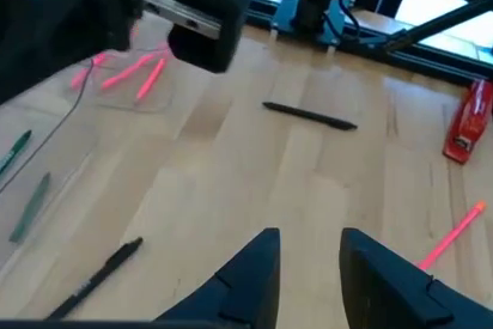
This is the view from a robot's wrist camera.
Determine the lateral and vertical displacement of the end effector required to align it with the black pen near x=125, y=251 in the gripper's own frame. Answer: 16.8 cm left, 14.9 cm down
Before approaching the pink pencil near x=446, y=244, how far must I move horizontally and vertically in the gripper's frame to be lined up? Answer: 20.0 cm right, 18.1 cm down
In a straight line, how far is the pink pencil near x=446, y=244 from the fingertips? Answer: roughly 42.5 cm
